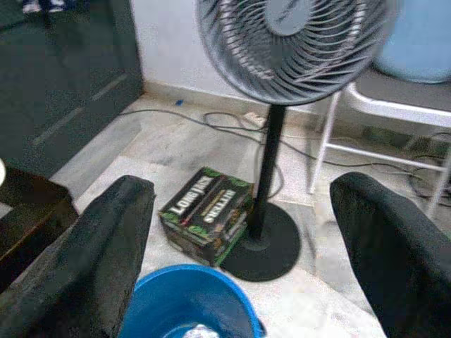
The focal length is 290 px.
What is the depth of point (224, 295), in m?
0.558
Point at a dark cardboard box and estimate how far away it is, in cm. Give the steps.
Location: (204, 217)
Edges: (180, 250), (234, 177)
Span in the image = √((234 − 180)² + (250 − 177)²) = 91 px
True span ≈ 25.4 cm
Depth = focal length × true span / span in the image = 290 × 25.4 / 91 = 80.9 cm
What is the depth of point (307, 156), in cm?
112.9
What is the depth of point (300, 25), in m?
0.363
